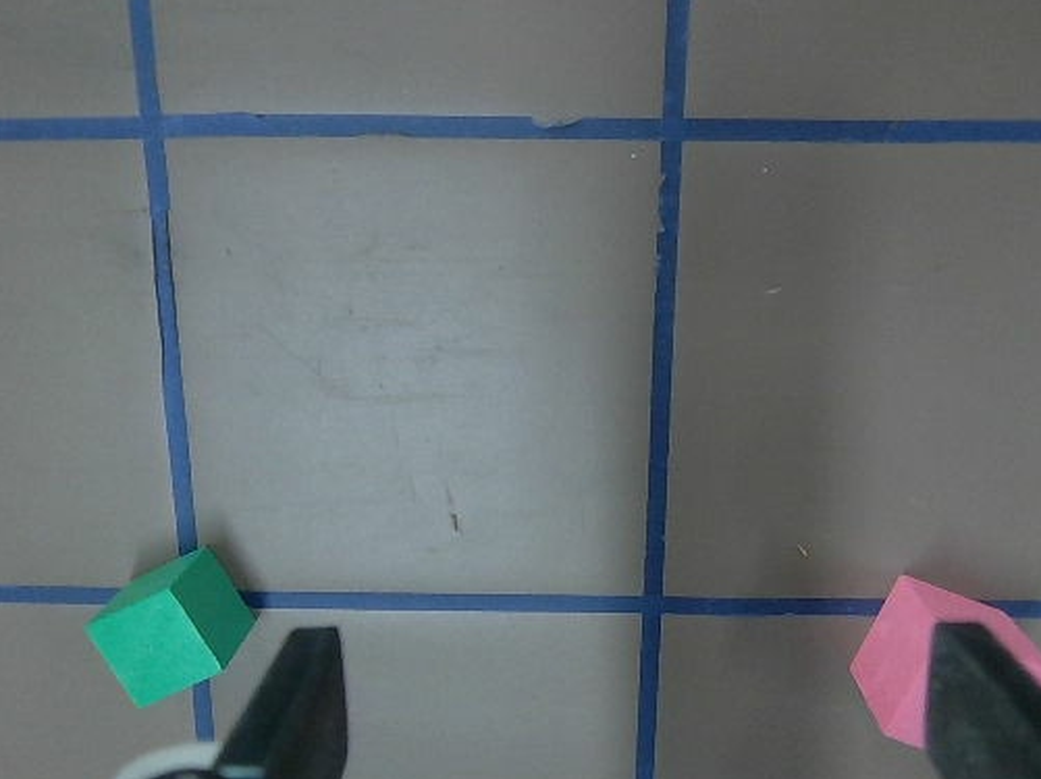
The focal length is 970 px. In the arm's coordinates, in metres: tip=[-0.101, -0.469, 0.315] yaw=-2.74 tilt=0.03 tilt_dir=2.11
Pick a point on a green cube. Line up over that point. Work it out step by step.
Green cube: pixel (171, 628)
Where the gripper would land: (601, 331)
Error right in the image ≈ -0.202 m
Error up in the image ≈ -0.129 m
Image right, in the arm's axes = (cos(yaw), sin(yaw)) = (cos(-2.74), sin(-2.74)) = (-0.920, -0.391)
Image up, in the arm's axes = (-sin(yaw), cos(yaw)) = (0.391, -0.920)
Move = error right × image right + error up × image up = -0.202 × (-0.920, -0.391) + (-0.129) × (0.391, -0.920) = (0.135, 0.198) m
New position = tip + move = (-0.101, -0.469) + (0.135, 0.198) = (0.034, -0.271) m
Distance to move = √(0.135² + 0.198²) = 0.240 m
Already lined up (within 0.02 m)? 0.240 ≥ 0.02, so no
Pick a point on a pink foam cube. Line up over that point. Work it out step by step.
Pink foam cube: pixel (892, 663)
Where the gripper would land: (601, 331)
Error right in the image ≈ 0.139 m
Error up in the image ≈ -0.159 m
Image right, in the arm's axes = (cos(yaw), sin(yaw)) = (cos(-2.74), sin(-2.74)) = (-0.920, -0.391)
Image up, in the arm's axes = (-sin(yaw), cos(yaw)) = (0.391, -0.920)
Move = error right × image right + error up × image up = 0.139 × (-0.920, -0.391) + (-0.159) × (0.391, -0.920) = (-0.190, 0.092) m
New position = tip + move = (-0.101, -0.469) + (-0.190, 0.092) = (-0.291, -0.377) m
Distance to move = √((-0.190)² + 0.092²) = 0.211 m
Already lined up (within 0.02 m)? 0.211 ≥ 0.02, so no
